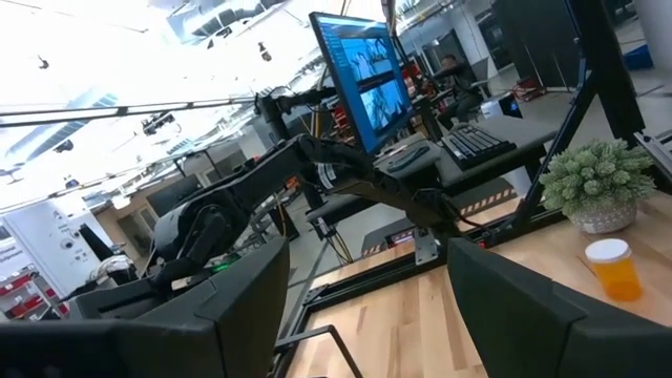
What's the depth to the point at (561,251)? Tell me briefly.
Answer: Measured from the camera, the point at (561,251) is 0.569 m away.
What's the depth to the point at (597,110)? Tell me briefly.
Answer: Measured from the camera, the point at (597,110) is 0.603 m away.
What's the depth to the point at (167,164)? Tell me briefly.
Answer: Measured from the camera, the point at (167,164) is 4.871 m away.
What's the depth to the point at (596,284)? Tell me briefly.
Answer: Measured from the camera, the point at (596,284) is 0.469 m away.
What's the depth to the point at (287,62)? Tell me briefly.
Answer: Measured from the camera, the point at (287,62) is 4.541 m away.
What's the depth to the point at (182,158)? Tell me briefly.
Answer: Measured from the camera, the point at (182,158) is 4.880 m away.
